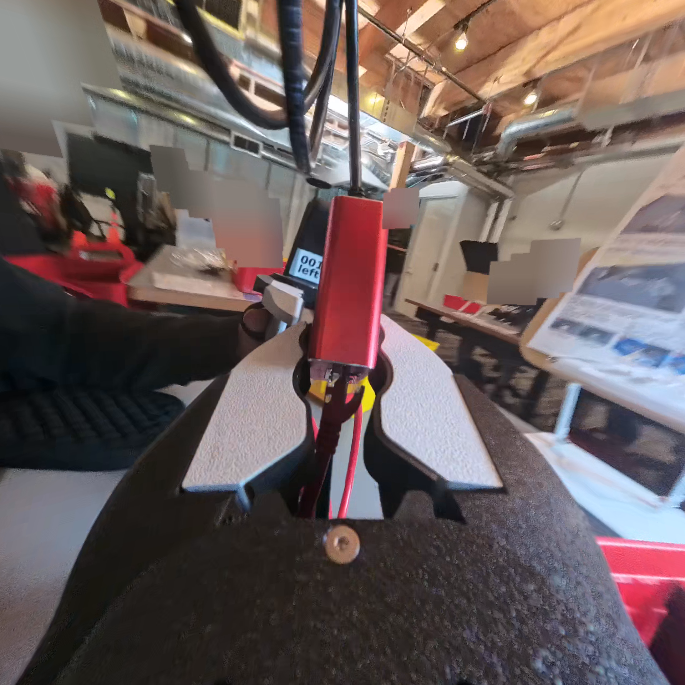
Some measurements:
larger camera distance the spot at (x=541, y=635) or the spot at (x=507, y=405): The spot at (x=507, y=405)
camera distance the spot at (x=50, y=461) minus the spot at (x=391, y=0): -2.6 meters
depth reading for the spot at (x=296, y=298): 0.2 meters
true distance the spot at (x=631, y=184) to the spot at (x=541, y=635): 5.5 meters
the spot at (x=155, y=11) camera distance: 2.6 meters
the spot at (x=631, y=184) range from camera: 3.6 meters
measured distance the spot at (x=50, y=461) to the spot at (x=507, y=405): 3.0 meters
